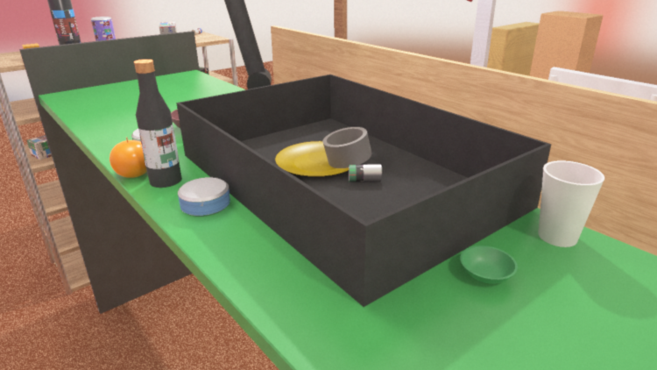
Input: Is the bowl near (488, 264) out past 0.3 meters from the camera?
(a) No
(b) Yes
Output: b
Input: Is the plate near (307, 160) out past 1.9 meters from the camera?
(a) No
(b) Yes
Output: a
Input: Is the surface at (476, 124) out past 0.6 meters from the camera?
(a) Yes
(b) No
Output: a
